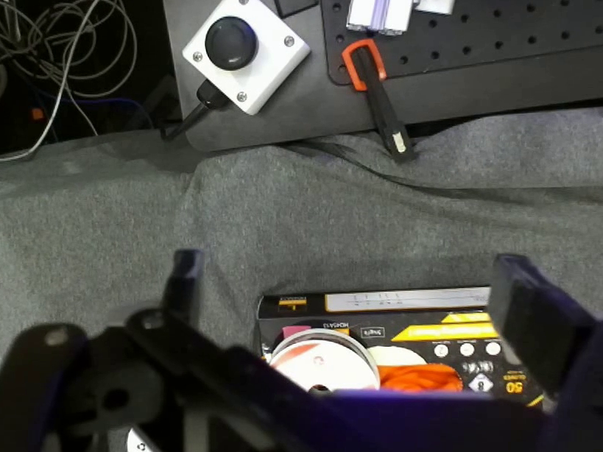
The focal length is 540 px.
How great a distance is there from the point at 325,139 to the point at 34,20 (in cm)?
109.8

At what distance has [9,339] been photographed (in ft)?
1.899

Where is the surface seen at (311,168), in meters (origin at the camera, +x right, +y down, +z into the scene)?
(0.009, -0.055, 0.512)

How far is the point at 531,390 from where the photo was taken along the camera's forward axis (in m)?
0.491

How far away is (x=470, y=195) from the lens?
50.6 cm

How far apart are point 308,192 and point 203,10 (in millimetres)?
192

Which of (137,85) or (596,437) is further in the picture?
(137,85)

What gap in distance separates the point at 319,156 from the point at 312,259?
4.06 inches

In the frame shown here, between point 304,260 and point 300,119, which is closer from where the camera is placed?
point 300,119

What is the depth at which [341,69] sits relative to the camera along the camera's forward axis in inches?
19.09

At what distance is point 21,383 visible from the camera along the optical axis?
0.304ft

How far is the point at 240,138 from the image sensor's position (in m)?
0.511

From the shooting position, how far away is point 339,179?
51.5 centimetres

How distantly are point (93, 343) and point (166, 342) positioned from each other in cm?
1.8

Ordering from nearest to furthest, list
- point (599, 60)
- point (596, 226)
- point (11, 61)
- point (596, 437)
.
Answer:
point (596, 437) → point (599, 60) → point (596, 226) → point (11, 61)

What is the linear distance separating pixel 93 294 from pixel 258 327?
193 mm

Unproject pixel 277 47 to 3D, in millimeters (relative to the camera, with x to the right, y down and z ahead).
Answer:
(-19, -143, 430)

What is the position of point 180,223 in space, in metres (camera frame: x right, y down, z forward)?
(-0.120, -0.003, 0.529)

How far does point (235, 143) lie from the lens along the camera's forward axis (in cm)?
51.3

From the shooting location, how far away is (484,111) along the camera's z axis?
19.26 inches

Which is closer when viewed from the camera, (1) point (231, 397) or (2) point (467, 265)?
(1) point (231, 397)

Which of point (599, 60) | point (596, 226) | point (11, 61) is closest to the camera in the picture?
point (599, 60)

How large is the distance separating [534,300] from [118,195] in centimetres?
46.0
